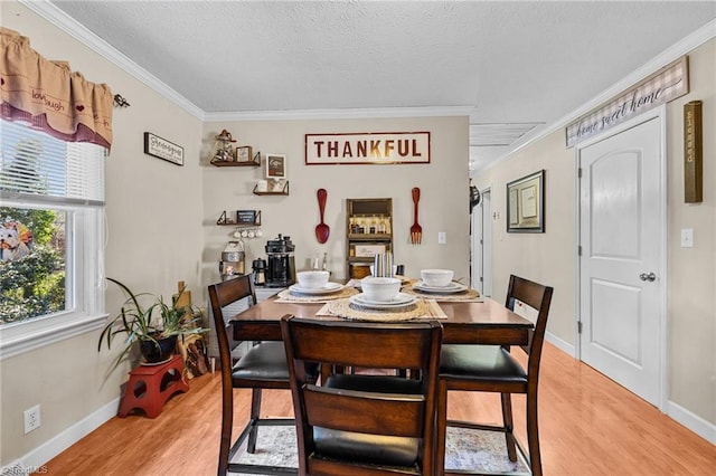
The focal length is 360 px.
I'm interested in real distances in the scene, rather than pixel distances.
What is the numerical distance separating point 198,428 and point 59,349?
0.85 m

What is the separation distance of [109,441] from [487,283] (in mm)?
5266

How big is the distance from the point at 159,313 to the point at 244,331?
5.92 ft

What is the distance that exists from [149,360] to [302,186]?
1.86 metres

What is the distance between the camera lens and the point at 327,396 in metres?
0.95

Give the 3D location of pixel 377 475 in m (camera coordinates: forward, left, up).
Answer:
(0.96, -0.05, -0.64)

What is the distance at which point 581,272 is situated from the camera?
3195mm

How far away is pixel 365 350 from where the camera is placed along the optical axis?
90 centimetres

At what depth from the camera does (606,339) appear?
288 cm

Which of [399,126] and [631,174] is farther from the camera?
[399,126]

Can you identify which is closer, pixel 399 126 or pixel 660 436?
pixel 660 436

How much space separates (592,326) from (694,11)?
2.29 metres

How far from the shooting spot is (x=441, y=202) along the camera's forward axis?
3.30m

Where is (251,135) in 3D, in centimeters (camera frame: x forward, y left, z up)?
(341, 101, 97)

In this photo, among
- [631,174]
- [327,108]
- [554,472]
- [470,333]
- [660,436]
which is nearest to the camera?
[470,333]

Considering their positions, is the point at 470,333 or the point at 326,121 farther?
the point at 326,121

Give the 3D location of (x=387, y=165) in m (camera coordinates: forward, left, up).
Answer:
(3.32, -0.27, 0.67)

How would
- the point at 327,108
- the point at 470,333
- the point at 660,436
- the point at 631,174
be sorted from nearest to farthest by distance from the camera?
the point at 470,333 → the point at 660,436 → the point at 631,174 → the point at 327,108

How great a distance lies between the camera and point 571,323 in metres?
3.36

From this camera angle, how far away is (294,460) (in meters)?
1.80

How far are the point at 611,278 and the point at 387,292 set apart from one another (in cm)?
238

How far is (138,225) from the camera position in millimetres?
2465

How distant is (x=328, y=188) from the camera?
3369 millimetres
